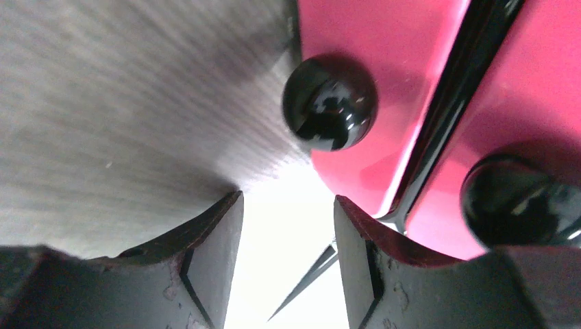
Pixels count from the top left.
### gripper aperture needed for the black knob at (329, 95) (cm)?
Close to 3.2 cm.

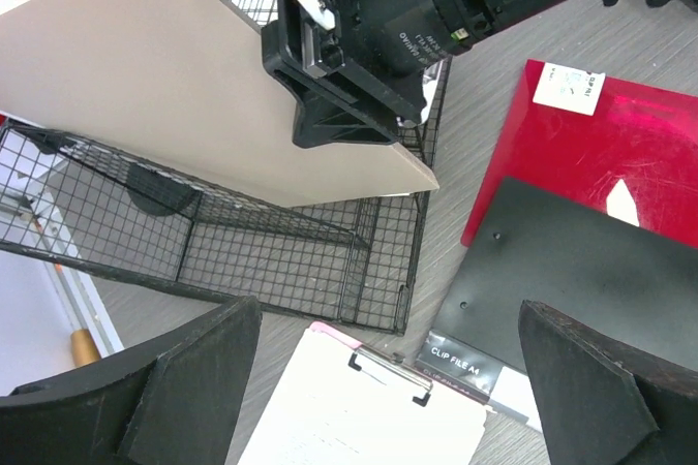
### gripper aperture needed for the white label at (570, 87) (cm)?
Close to 7.1 cm.

